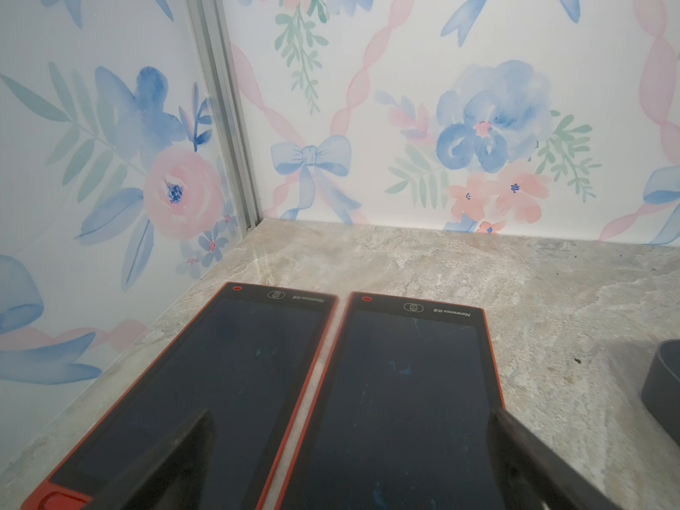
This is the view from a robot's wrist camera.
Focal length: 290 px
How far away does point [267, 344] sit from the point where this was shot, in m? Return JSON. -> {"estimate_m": 0.276}
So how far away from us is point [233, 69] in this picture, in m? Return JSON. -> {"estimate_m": 0.466}
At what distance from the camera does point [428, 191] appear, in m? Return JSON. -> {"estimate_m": 0.467}
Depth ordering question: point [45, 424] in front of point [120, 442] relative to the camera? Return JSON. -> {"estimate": false}
